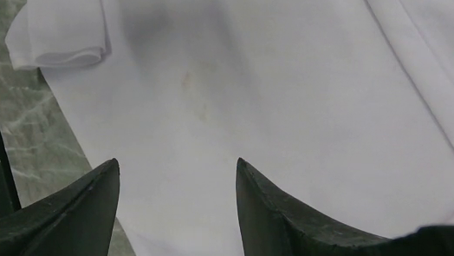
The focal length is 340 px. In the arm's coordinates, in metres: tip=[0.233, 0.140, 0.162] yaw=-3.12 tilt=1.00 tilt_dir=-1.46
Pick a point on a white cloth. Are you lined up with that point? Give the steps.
White cloth: at (282, 50)
Spot straight below the gripper: (208, 167)
Error right in the picture: about 0.066 m
Error up in the picture: about 0.103 m
Picture right, in the arm's axes = (cos(yaw), sin(yaw)) = (cos(-3.12), sin(-3.12)) = (-1.000, -0.022)
Picture up, in the arm's axes = (-sin(yaw), cos(yaw)) = (0.022, -1.000)
Move = error right * picture right + error up * picture up = 0.066 * (-1.000, -0.022) + 0.103 * (0.022, -1.000) = (-0.064, -0.104) m
Goal = tip + move = (0.233, 0.140) + (-0.064, -0.104) = (0.169, 0.036) m
Length of the move = sqrt((-0.064)^2 + (-0.104)^2) = 0.122 m
Lined up (within 0.02 m)? 0.122 >= 0.02, so no
